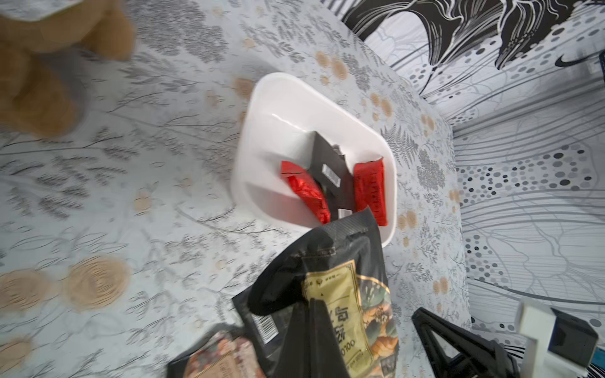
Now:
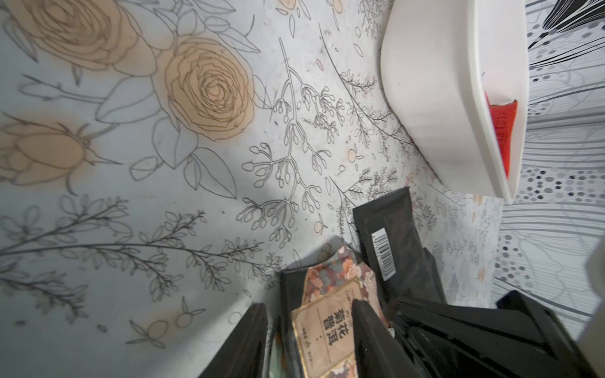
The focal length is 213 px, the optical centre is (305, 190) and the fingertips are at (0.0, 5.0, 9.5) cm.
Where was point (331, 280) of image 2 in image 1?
[207, 360]
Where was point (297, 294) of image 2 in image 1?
[180, 376]
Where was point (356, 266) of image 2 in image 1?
[231, 343]
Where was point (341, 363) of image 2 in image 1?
out of view
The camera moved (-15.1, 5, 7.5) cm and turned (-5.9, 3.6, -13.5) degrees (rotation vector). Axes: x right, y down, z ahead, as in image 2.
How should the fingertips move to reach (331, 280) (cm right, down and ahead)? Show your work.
In image 1: (207, 360)
Lens distortion: small
Corrected for the turn = (207, 360) rotated by (5.9, -3.6, 13.5) degrees = (164, 305)
Parallax in x = 164 - 331 = -167 px
Pixels from centre = 164 - 305 = -141 px
Depth = (focal length * move right - pixels from centre * move ahead) / parallax = (213 * (-15.1) - (-141) * 7.5) / (-167) = (-3216.3 - (-1057.5)) / (-167) = -2158.8 / (-167) = 12.9 cm
Right of the camera ~ 1.6 cm
Down from the camera ~ 5.1 cm
From the fingertips = (right, down, depth) - fingertips = (1.6, 5.1, 12.9) - (0.0, 5.0, 9.5) = (1.6, 0.1, 3.4) cm
Between the fingers? no
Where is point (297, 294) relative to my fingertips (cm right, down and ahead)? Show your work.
In image 1: (180, 376)
Lens distortion: small
Corrected for the turn = (180, 376) rotated by (5.9, -3.6, 13.5) degrees = (135, 314)
Parallax in x = 135 - 297 = -162 px
Pixels from centre = 135 - 305 = -170 px
Depth = (focal length * move right - pixels from centre * move ahead) / parallax = (213 * (-15.1) - (-170) * 7.5) / (-162) = (-3216.3 - (-1275)) / (-162) = -1941.3 / (-162) = 12.0 cm
Right of the camera ~ -0.4 cm
Down from the camera ~ 5.5 cm
From the fingertips = (right, down, depth) - fingertips = (-0.4, 5.5, 12.0) - (0.0, 5.0, 9.5) = (-0.4, 0.5, 2.5) cm
Between the fingers? no
